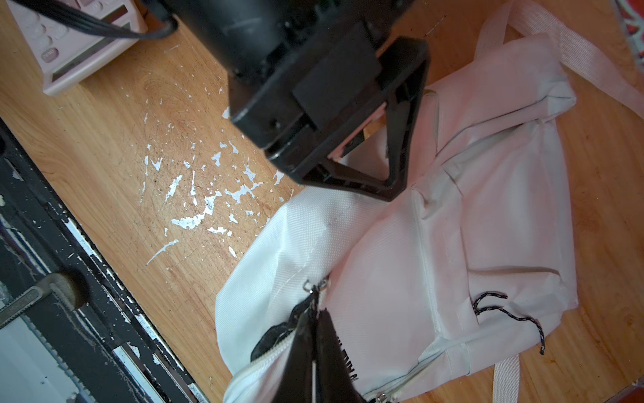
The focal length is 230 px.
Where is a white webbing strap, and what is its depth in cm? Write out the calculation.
Location: (506, 368)
Opposite edges: (493, 377), (519, 379)
Apparent size = sqrt((519 - 493)^2 + (379 - 377)^2) = 26 px
Real size ≈ 3.6 cm
Depth = focal length * real size / apparent size = 230 * 3.6 / 26 = 31.8 cm
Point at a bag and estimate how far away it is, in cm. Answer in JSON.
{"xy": [473, 234], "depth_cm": 26.3}
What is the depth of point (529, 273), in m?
0.273
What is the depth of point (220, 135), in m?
0.282
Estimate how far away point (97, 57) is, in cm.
23.5
